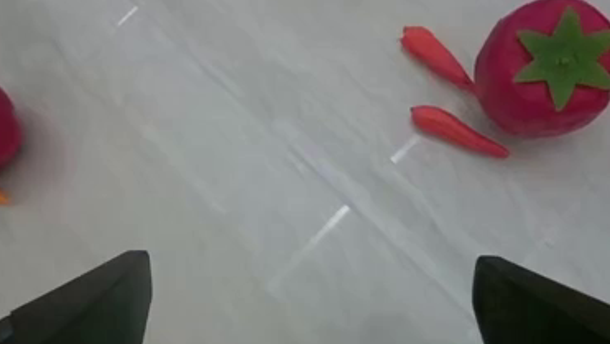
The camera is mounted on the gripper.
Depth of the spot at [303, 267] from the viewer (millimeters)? 300 mm.
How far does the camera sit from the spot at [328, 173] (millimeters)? 314 mm.
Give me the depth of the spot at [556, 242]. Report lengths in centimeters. 28.8 cm.
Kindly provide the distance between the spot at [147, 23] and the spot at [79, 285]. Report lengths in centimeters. 31.2 cm.
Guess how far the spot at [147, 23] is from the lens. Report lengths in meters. 0.362 m.
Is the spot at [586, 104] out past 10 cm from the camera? Yes.
